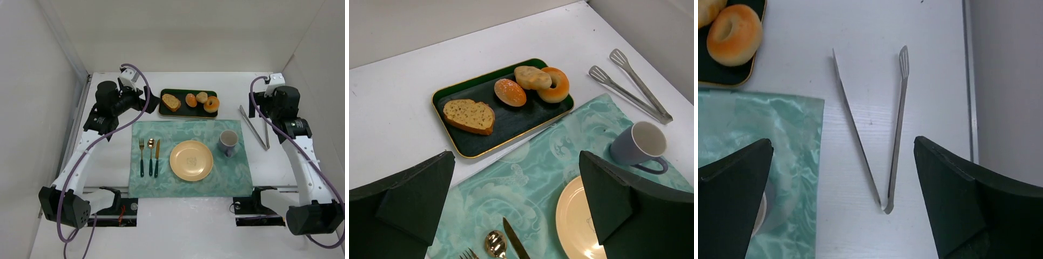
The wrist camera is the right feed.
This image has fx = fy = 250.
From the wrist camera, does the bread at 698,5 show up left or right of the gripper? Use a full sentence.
To bring the tool in line with the bread at 698,5, nudge it left.

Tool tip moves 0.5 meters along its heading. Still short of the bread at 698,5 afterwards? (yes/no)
no

